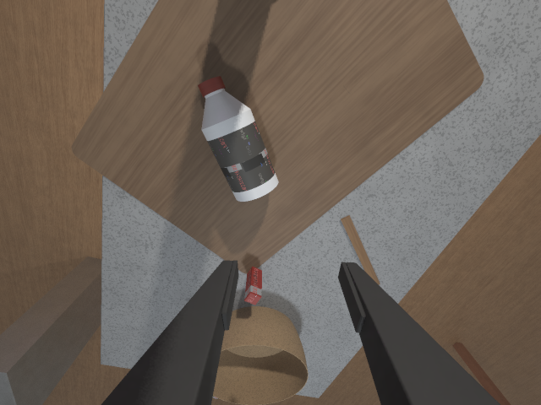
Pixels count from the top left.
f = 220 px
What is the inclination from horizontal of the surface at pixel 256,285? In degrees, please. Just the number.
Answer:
90
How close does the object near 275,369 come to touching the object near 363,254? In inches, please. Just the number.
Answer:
7.5
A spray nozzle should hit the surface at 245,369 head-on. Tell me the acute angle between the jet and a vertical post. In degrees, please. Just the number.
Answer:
76
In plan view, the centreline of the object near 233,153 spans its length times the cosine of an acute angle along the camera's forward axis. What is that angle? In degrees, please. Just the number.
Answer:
19
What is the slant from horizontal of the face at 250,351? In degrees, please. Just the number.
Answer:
0
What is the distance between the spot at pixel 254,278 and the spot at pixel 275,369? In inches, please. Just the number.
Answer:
11.9
